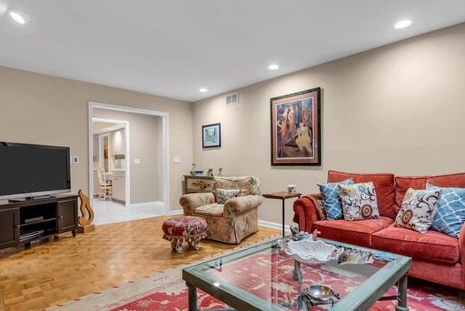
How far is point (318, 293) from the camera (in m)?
1.391
